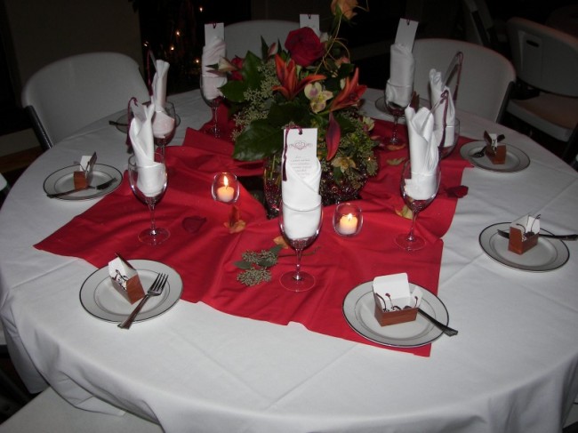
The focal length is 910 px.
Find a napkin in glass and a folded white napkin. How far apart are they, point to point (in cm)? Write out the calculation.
Napkin in glass: pixel (301, 196), depth: about 173.1 cm
Folded white napkin: pixel (146, 151), depth: about 188.0 cm
Offset across the image: about 33.1 cm
Depth offset = 188.0 - 173.1 = 14.9 cm
Straight-line distance = sqrt(offset across the image^2 + depth offset^2) = sqrt(33.1^2 + 14.9^2) = 36.3 cm
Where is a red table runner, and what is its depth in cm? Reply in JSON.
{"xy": [259, 235], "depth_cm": 197.3}
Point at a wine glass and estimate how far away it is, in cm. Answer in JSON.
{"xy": [149, 194], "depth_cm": 190.2}
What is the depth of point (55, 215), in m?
2.045
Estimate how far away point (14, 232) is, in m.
1.971
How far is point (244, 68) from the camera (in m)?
2.036
